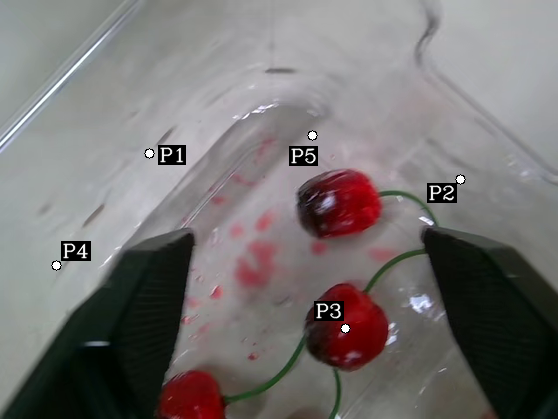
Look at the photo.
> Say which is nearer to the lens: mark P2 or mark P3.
mark P3
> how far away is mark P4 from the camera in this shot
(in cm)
approx. 14 centimeters
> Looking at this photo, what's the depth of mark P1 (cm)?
approx. 14 centimeters
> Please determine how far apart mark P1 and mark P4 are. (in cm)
approx. 6 centimeters
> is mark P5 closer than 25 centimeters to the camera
yes
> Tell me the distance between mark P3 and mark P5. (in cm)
approx. 8 centimeters
